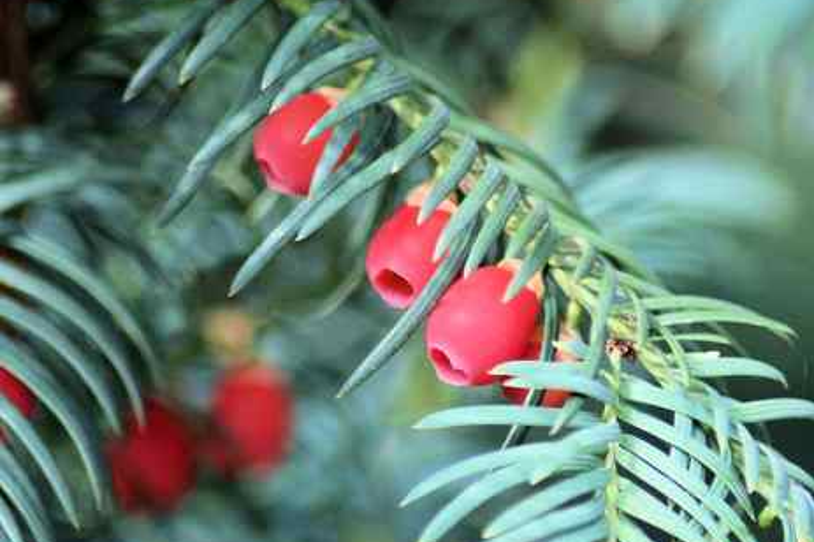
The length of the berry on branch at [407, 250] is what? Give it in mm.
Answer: 11 mm.
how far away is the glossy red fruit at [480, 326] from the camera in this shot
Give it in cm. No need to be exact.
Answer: 18 cm.
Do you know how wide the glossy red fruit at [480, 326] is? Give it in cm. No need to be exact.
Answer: 1 cm.
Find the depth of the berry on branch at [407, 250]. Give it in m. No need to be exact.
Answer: 0.19 m.
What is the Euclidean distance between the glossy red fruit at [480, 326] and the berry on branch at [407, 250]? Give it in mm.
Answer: 11 mm.
